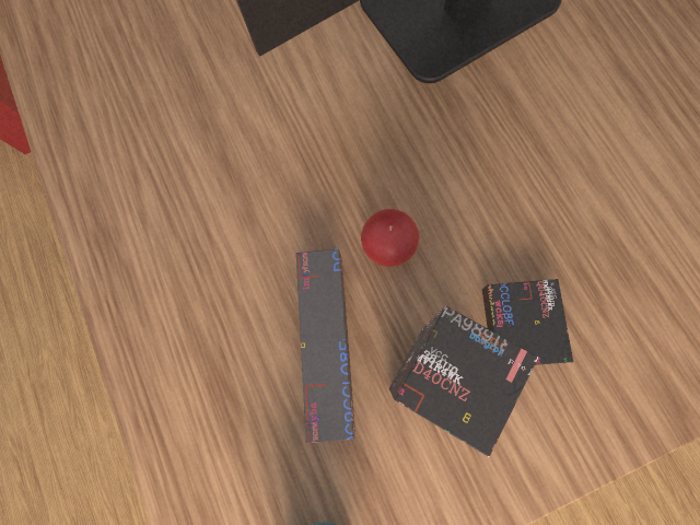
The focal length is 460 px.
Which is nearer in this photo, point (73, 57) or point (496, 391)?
point (496, 391)

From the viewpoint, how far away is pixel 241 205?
0.552 metres

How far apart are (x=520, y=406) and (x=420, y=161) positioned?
0.297 m

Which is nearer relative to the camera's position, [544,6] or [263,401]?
[263,401]

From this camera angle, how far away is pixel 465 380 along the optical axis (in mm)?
297

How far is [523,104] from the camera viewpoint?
22.00 inches

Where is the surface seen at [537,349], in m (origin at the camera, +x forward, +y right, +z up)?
(0.464, 0.190, -0.088)

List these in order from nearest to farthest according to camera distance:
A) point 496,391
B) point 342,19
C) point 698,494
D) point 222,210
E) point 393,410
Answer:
point 496,391 < point 393,410 < point 222,210 < point 342,19 < point 698,494

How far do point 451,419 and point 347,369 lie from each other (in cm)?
18.1

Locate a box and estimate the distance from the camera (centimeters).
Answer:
(324, 347), 46.7 centimeters

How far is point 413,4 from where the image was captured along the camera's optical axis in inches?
23.24

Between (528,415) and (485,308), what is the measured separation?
0.117m

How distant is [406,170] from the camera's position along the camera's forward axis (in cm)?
54.9

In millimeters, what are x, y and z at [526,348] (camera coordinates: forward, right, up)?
(465, 180, -87)

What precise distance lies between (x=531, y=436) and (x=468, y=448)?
0.065 metres

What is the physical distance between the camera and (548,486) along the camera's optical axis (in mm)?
460

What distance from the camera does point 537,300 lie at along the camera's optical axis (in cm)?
47.5

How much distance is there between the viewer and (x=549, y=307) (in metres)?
0.473
